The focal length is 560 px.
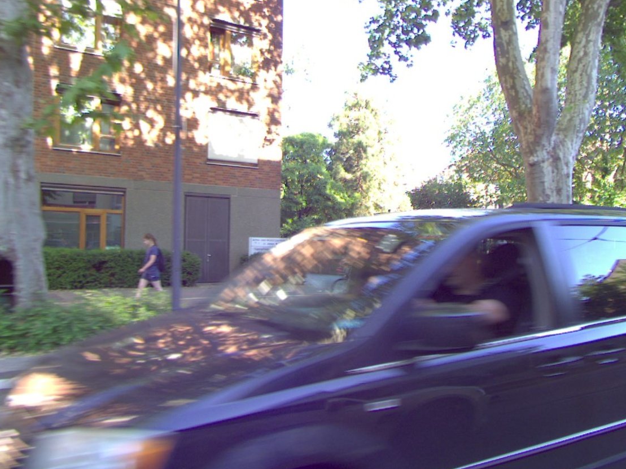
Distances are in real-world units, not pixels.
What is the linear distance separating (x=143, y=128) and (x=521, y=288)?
56.0ft

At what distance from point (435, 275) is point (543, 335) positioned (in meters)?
0.98

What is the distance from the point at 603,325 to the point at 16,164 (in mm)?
6253

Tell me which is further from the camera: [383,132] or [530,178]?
[383,132]

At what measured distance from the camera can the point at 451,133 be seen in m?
52.9

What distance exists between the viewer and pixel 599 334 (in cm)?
284

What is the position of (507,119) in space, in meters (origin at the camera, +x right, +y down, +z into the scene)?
(4.20, -2.39, 12.13)

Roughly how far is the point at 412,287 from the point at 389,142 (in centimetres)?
4375

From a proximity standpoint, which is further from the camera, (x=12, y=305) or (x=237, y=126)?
(x=237, y=126)

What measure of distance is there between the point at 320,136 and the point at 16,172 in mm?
43198

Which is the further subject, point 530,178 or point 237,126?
point 237,126

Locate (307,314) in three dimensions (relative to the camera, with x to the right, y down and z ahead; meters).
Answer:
(-0.03, 0.39, 2.84)

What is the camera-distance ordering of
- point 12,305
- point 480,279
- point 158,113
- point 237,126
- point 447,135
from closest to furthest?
1. point 480,279
2. point 12,305
3. point 158,113
4. point 237,126
5. point 447,135

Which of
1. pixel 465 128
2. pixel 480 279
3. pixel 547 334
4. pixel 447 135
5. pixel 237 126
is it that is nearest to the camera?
pixel 480 279

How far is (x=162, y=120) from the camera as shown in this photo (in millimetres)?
18750

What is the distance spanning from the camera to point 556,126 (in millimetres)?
12062

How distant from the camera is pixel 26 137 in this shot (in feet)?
21.8

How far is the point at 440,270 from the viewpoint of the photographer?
157 inches

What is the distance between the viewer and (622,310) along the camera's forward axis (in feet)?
9.51

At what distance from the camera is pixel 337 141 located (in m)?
46.3

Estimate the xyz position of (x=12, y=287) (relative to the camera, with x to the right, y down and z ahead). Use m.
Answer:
(-3.45, 0.58, 6.28)

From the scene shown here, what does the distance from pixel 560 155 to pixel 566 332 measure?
9810 mm

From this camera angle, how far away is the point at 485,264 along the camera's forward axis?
2.63 metres
